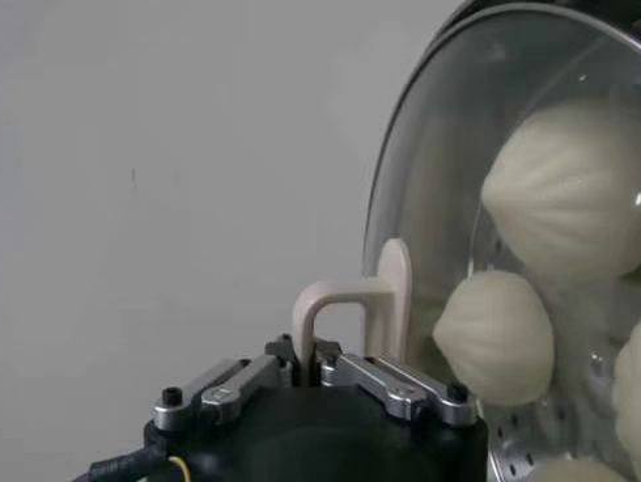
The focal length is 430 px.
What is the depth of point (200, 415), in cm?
15.7
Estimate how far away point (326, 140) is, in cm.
51.7
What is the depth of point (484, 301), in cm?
25.0
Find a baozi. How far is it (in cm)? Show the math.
Location: (493, 335)
Endpoints: (464, 281), (534, 398)
Size in pixels = sqrt((534 - 464)^2 + (398 - 281)^2) = 136 px
Actual size: about 7.6 cm
Depth = focal length * actual size / size in pixels = 430 * 7.6 / 136 = 24.0 cm
